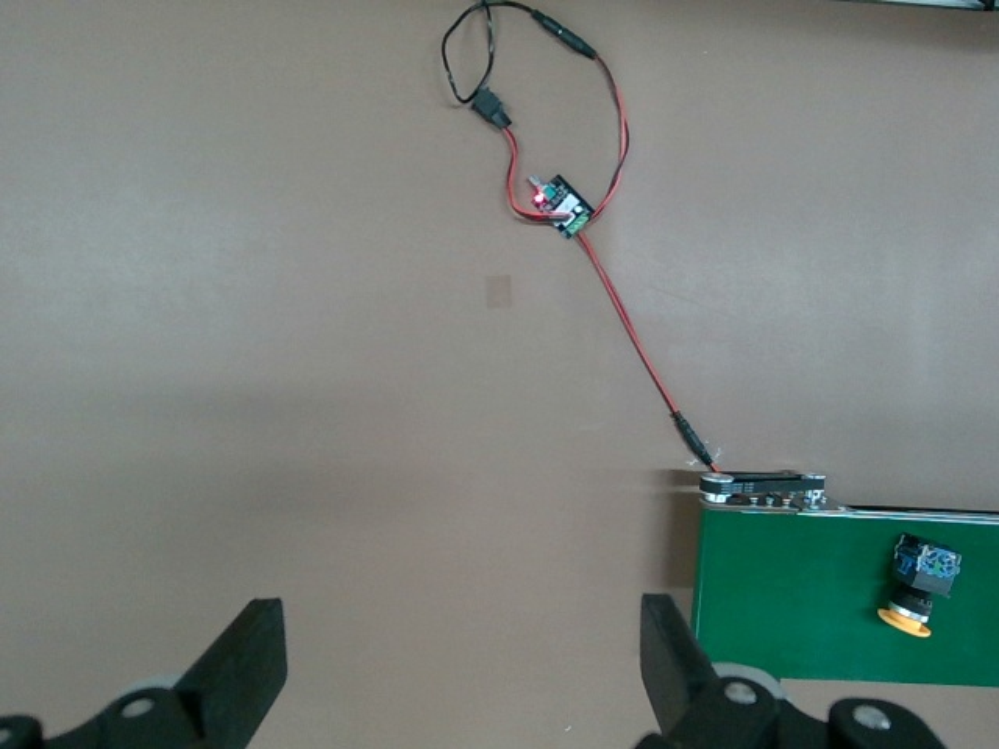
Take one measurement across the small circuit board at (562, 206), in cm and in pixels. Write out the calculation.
True span ≈ 6.3 cm
Opposite edges: (535, 177), (582, 227)
Apparent span = √((582 − 535)² + (227 − 177)²) = 69 px
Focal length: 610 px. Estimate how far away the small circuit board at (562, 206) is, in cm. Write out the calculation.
Distance = focal length × true span ÷ apparent span = 610 × 6.3 ÷ 69 = 55.7 cm
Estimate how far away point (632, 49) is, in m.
0.54
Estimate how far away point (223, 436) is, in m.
0.57
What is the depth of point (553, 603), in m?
0.59
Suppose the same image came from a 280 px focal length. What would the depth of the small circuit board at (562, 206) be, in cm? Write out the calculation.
Distance = focal length × true span ÷ apparent span = 280 × 6.3 ÷ 69 = 25.6 cm
